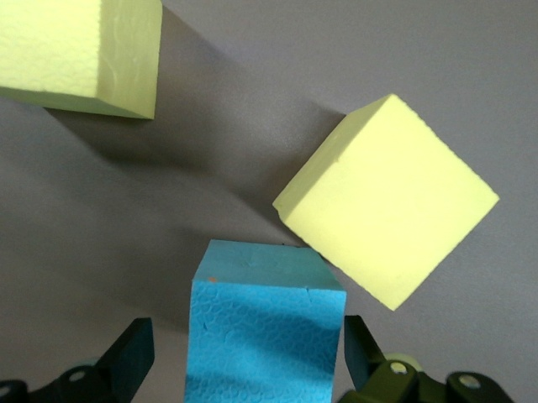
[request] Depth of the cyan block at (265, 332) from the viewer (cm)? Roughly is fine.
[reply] 12cm
